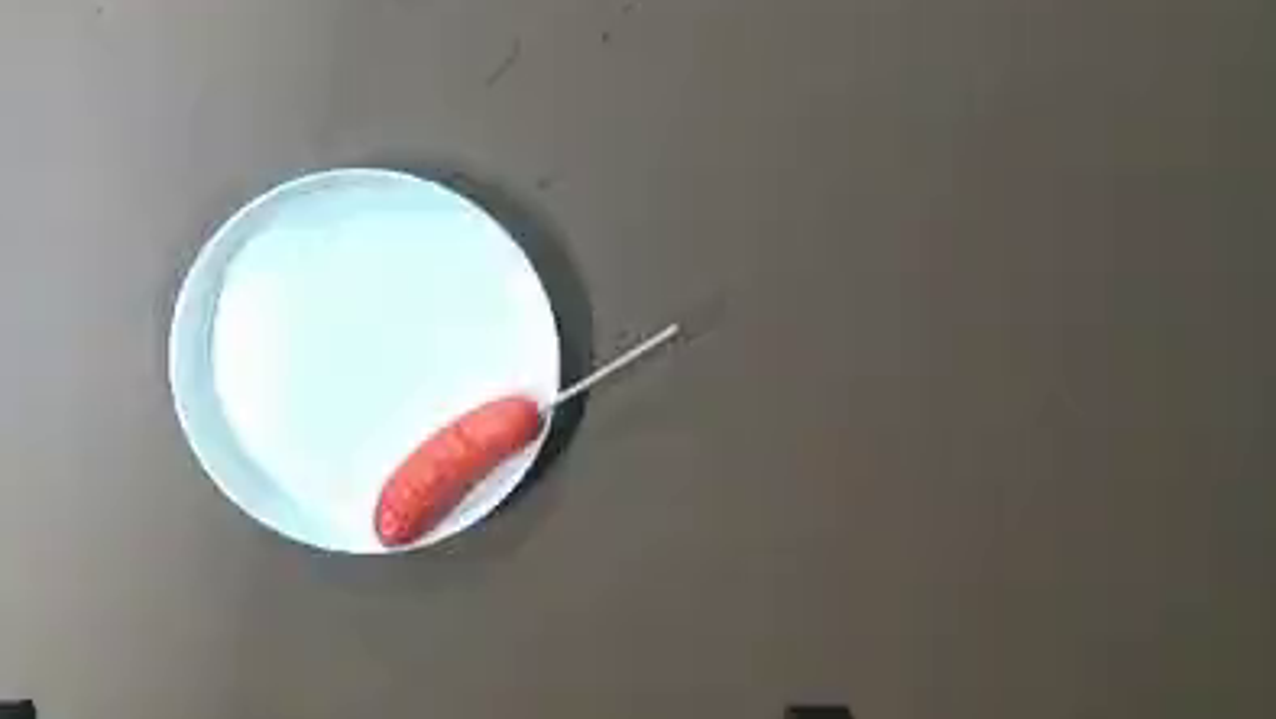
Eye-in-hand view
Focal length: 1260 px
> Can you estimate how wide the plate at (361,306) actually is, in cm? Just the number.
18.0
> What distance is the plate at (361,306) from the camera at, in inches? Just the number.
23.4
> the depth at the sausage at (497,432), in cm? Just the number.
57.7
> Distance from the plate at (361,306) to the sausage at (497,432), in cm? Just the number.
8.8
